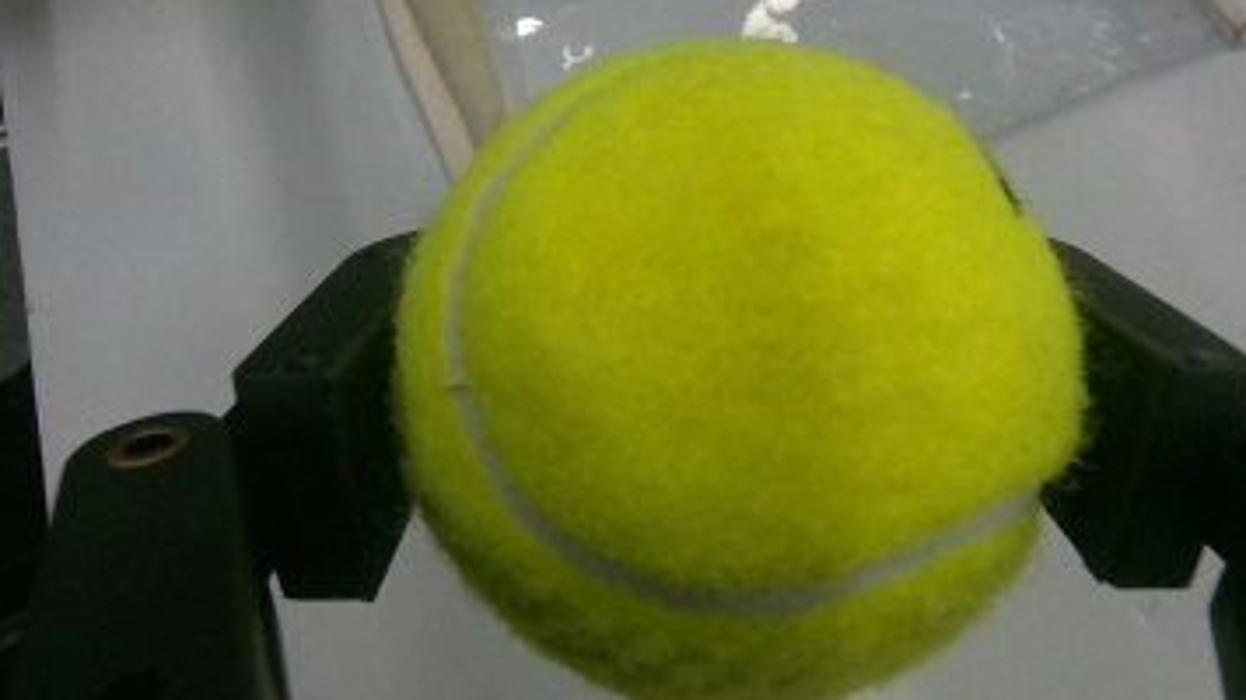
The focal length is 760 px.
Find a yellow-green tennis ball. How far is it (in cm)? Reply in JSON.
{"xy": [736, 362], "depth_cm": 6.5}
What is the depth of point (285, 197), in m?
0.234
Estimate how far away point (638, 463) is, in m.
0.063
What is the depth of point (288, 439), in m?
0.073
